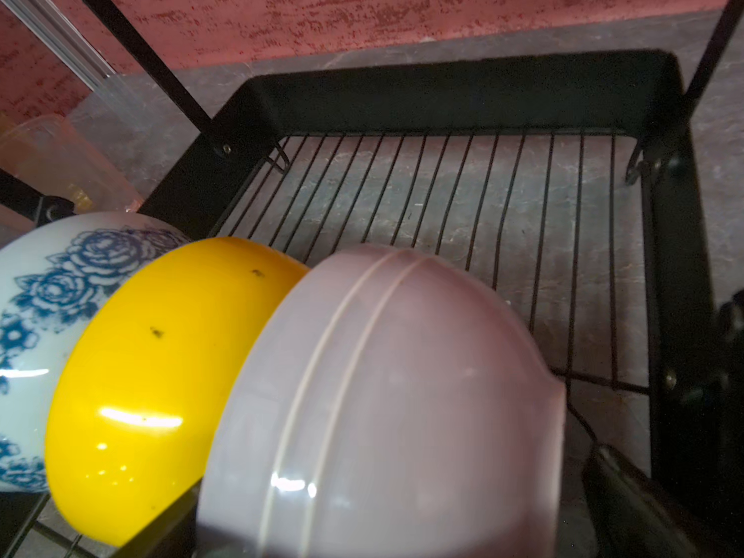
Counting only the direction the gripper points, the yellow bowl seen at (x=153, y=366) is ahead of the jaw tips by 0.8cm.
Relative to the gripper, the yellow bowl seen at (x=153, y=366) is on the left.
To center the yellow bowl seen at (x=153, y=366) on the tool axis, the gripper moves 6.8cm to the left and 2.7cm up.
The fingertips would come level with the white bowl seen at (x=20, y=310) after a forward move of 3.2cm.
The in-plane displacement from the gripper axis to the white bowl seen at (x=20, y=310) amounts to 12.7cm to the left and 2.9cm up.
